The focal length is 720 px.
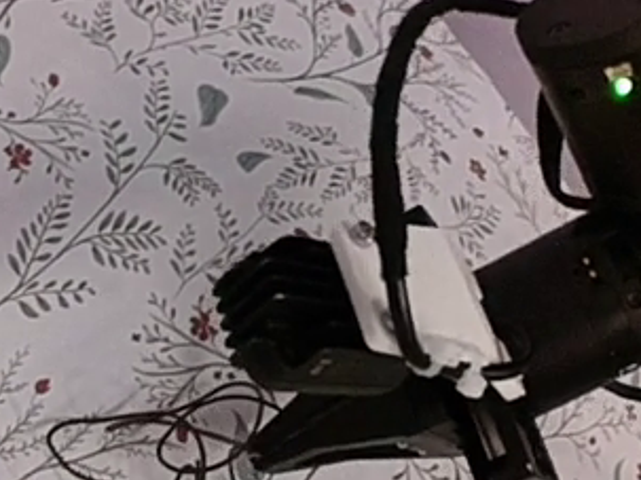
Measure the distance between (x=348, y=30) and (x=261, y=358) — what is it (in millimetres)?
377

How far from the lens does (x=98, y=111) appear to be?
34.0 centimetres

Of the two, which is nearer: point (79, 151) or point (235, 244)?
point (79, 151)

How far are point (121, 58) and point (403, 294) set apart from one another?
0.821 ft

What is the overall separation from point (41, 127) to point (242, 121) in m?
0.116

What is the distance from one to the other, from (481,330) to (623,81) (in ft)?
0.275

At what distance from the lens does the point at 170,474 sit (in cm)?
27.6

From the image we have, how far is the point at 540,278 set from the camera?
22.7 centimetres

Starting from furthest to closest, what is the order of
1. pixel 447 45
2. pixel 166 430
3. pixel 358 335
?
pixel 447 45, pixel 166 430, pixel 358 335

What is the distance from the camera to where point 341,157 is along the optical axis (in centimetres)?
42.5

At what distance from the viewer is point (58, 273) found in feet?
0.950

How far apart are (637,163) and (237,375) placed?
0.198m

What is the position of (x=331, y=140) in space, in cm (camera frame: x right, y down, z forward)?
(0.6, -5.9, 42.8)

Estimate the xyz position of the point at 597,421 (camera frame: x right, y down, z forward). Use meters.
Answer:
(0.189, 0.121, 0.454)

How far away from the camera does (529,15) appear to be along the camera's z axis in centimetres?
20.2

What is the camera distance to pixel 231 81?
404 mm

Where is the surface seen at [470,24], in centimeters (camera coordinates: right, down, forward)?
(13.0, -18.7, 59.9)

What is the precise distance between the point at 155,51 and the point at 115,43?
0.024 metres

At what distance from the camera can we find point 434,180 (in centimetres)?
46.9

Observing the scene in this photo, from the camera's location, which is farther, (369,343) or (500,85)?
(500,85)

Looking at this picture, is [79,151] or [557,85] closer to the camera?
[557,85]

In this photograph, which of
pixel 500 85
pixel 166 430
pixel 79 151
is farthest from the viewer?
pixel 500 85

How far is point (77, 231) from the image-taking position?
11.97 inches
